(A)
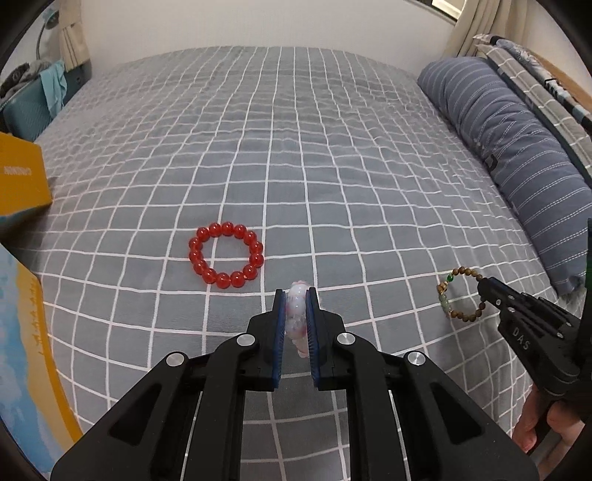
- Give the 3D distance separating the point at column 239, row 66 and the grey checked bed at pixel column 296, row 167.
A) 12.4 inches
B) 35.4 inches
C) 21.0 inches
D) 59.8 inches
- C
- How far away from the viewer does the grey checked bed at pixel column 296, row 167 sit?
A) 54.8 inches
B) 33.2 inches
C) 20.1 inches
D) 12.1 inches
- D
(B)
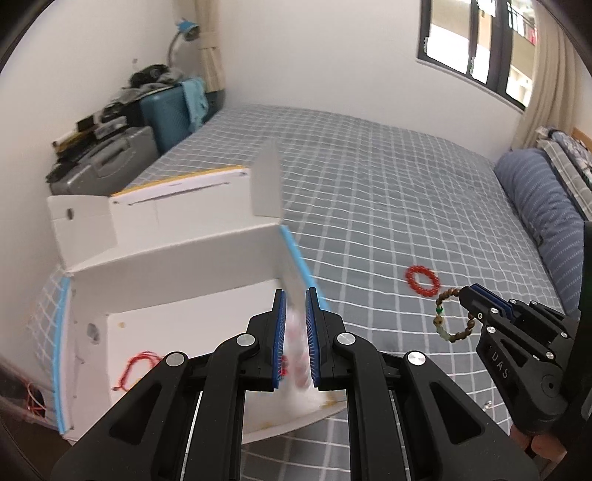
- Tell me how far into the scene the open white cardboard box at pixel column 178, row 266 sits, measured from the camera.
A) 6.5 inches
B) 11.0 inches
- B
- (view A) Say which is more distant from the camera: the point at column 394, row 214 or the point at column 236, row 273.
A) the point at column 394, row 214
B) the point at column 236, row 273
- A
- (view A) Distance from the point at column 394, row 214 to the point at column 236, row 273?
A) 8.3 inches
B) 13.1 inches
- A
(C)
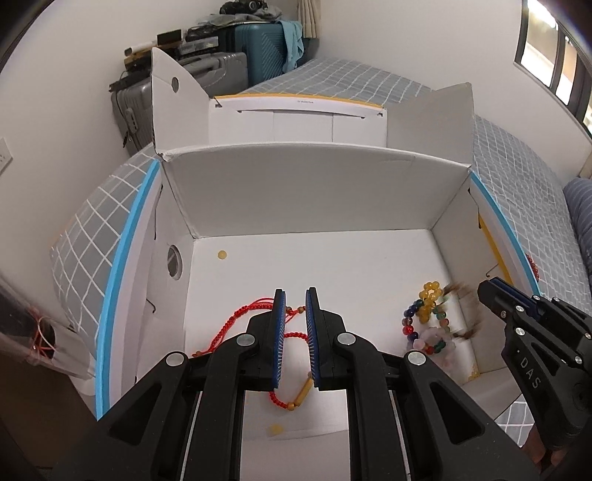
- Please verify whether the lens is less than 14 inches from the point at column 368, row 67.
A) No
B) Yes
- A
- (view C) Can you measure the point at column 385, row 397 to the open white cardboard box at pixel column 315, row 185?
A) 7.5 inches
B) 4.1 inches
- A
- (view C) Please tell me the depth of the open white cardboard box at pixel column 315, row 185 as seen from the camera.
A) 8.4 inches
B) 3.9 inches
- A
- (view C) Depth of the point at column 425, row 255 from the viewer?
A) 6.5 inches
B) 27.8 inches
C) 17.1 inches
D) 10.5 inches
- D
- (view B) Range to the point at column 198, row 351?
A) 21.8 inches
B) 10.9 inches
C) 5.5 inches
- B
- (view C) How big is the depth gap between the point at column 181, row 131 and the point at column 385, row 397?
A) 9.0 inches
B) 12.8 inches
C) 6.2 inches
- C
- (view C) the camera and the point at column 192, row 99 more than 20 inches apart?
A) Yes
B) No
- B
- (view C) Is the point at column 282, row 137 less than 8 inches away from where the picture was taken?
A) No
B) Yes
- A
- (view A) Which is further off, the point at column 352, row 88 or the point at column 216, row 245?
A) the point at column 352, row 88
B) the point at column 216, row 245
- A
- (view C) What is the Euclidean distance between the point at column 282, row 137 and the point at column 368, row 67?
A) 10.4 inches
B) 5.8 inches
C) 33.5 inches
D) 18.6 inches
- C
